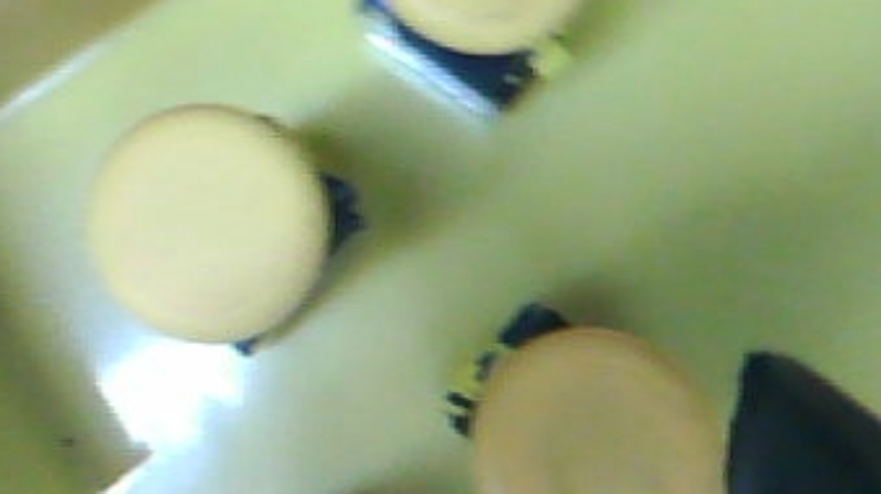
Q: quick check: the yellow tray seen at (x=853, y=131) left or right of the tool tip
A: Right.
Q: In the approach direction, what's the distance between the fingertips and the yellow tray, in centimeters? Roughly is fine.
A: About 16 centimeters.
